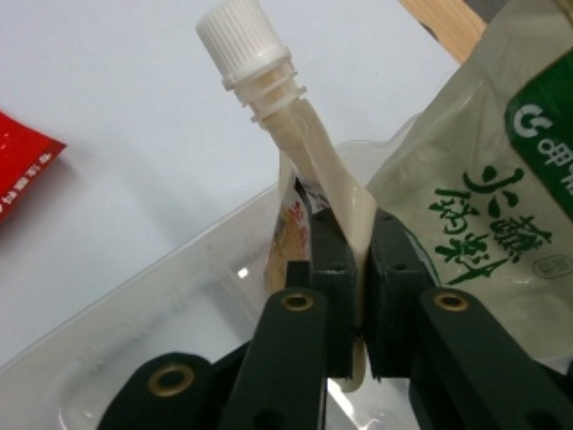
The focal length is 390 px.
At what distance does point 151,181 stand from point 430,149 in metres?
0.168

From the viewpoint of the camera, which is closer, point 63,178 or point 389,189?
point 389,189

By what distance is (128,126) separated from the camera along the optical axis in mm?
260

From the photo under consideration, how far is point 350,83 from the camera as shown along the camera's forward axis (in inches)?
11.63

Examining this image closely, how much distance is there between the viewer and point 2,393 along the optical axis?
20.0 cm

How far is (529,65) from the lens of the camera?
128 mm

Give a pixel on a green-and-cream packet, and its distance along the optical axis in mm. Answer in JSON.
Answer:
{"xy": [548, 223], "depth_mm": 143}

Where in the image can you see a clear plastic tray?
(153,296)

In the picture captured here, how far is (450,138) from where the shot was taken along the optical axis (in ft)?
0.542

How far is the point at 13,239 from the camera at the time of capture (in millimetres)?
227

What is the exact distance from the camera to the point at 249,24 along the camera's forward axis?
3.25 inches

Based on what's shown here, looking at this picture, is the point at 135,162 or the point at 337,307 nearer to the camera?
the point at 337,307

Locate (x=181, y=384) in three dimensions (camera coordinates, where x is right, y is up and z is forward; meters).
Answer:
(-0.015, -0.024, 0.056)

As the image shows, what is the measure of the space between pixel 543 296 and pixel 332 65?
0.220 metres

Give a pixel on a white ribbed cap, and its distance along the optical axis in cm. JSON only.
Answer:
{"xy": [235, 40], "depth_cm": 8.3}

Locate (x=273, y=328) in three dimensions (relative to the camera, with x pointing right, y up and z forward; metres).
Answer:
(-0.002, -0.018, 0.062)

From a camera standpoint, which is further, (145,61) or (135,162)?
(145,61)

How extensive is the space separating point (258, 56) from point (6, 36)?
275 mm

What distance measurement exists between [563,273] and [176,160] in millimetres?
219

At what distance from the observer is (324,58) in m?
0.301

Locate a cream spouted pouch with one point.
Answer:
[319,171]
